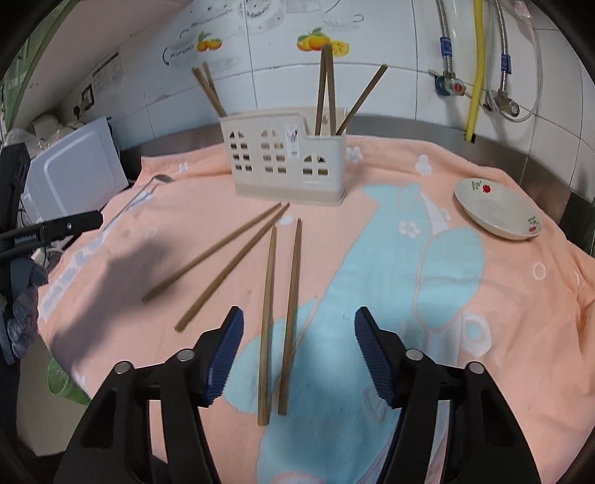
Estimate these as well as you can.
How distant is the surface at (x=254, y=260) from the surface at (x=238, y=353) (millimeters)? 115 millimeters
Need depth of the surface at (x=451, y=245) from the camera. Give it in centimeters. 25.3 centimeters
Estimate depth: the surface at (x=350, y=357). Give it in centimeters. 16.9 centimeters
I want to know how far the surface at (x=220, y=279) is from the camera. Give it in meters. 0.242 meters
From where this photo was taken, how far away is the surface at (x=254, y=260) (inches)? 10.4 inches
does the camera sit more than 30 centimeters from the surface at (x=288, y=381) no
